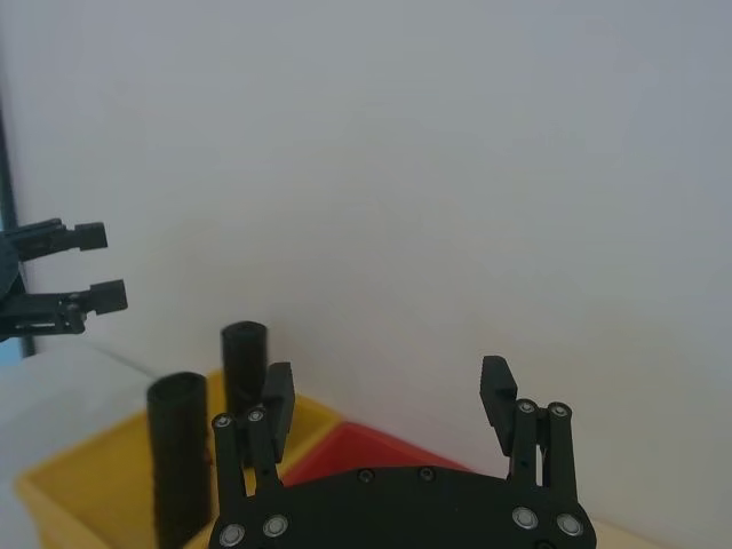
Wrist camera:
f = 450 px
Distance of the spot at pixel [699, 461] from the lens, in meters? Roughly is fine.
Approximately 0.32 m
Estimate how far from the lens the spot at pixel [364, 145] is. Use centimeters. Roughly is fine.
Approximately 40 cm
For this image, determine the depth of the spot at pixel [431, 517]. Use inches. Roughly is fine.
Approximately 4 in
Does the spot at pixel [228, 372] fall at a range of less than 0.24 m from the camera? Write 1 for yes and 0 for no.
0
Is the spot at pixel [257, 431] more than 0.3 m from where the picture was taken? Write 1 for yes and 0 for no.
0
